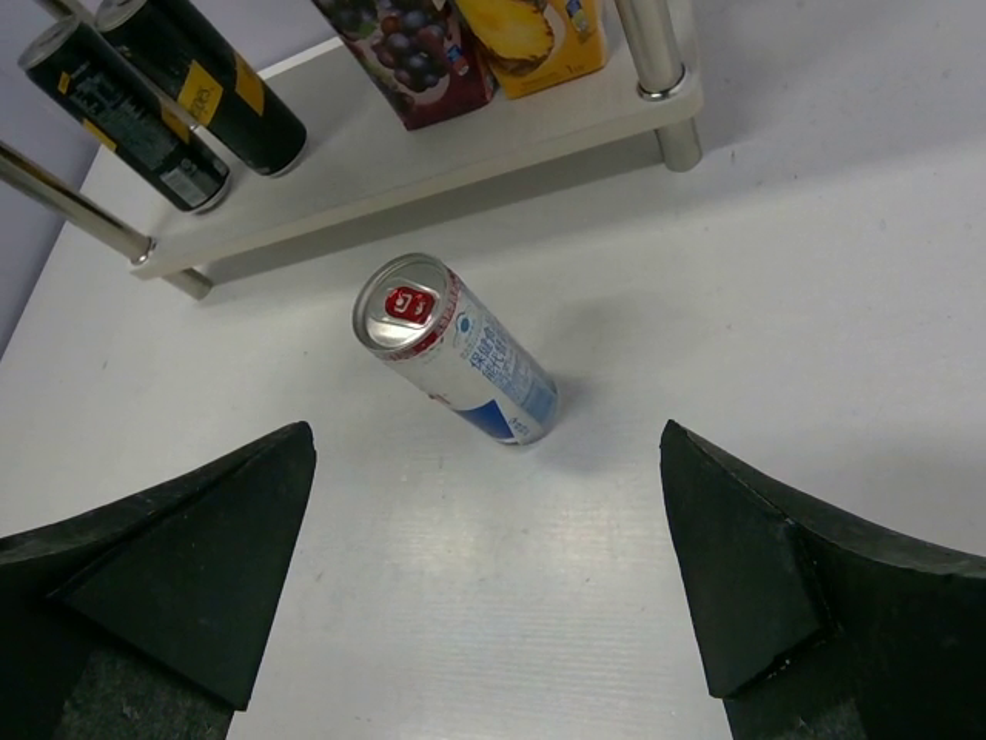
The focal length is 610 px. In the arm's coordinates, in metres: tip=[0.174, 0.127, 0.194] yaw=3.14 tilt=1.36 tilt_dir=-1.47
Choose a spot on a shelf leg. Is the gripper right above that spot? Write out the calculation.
Shelf leg: at (649, 30)
Going straight down, the gripper lands at: (664, 557)
Error right in the picture ≈ 0.046 m, ignoring height (the point only appears left of the landing spot because of the viewpoint)
Error up in the picture ≈ 0.247 m
Picture right, in the arm's axes = (cos(yaw), sin(yaw)) = (cos(3.14), sin(3.14)) = (-1.000, 0.002)
Picture up, in the arm's axes = (-sin(yaw), cos(yaw)) = (-0.002, -1.000)
Move = error right × picture right + error up × picture up = 0.046 × (-1.000, 0.002) + 0.247 × (-0.002, -1.000) = (-0.046, -0.247) m
Target = tip + move = (0.174, 0.127) + (-0.046, -0.247) = (0.128, -0.120) m
Length of the move = √((-0.046)² + (-0.247)²) = 0.251 m
Lined up (within 0.02 m)? 0.251 ≥ 0.02, so no
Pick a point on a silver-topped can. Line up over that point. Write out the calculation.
Silver-topped can: at (419, 319)
Going straight down, the gripper lands at: (664, 557)
Error right in the picture ≈ -0.065 m
Error up in the picture ≈ 0.085 m
Picture right, in the arm's axes = (cos(yaw), sin(yaw)) = (cos(3.14), sin(3.14)) = (-1.000, 0.002)
Picture up, in the arm's axes = (-sin(yaw), cos(yaw)) = (-0.002, -1.000)
Move = error right × picture right + error up × picture up = -0.065 × (-1.000, 0.002) + 0.085 × (-0.002, -1.000) = (0.065, -0.085) m
Target = tip + move = (0.174, 0.127) + (0.065, -0.085) = (0.239, 0.042) m
Length of the move = √(0.065² + (-0.085)²) = 0.107 m
Lined up already (within 0.02 m)? 0.107 ≥ 0.02, so no
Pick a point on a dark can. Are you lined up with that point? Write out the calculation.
Dark can: at (162, 37)
Going straight down, the gripper lands at: (664, 557)
Error right in the picture ≈ -0.238 m
Error up in the picture ≈ 0.307 m
Picture right, in the arm's axes = (cos(yaw), sin(yaw)) = (cos(3.14), sin(3.14)) = (-1.000, 0.002)
Picture up, in the arm's axes = (-sin(yaw), cos(yaw)) = (-0.002, -1.000)
Move = error right × picture right + error up × picture up = -0.238 × (-1.000, 0.002) + 0.307 × (-0.002, -1.000) = (0.237, -0.307) m
Target = tip + move = (0.174, 0.127) + (0.237, -0.307) = (0.411, -0.180) m
Length of the move = √(0.237² + (-0.307)²) = 0.388 m
Lined up (within 0.02 m)? 0.388 ≥ 0.02, so no
